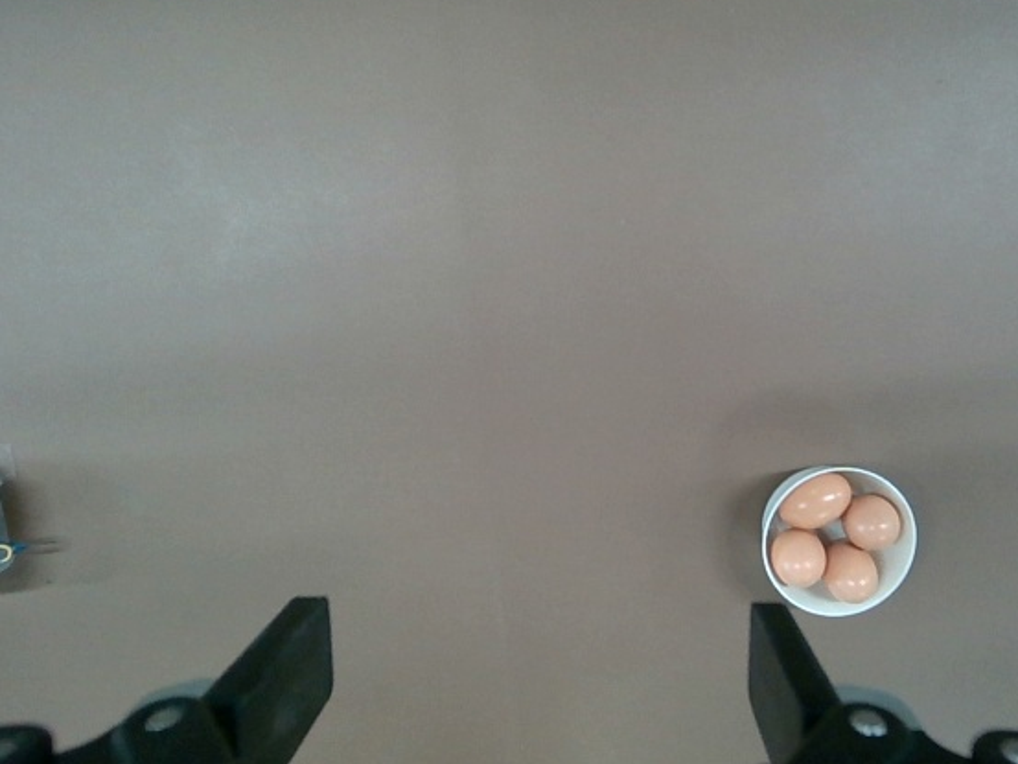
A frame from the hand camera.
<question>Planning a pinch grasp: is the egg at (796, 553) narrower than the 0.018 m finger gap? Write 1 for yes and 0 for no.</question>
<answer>0</answer>
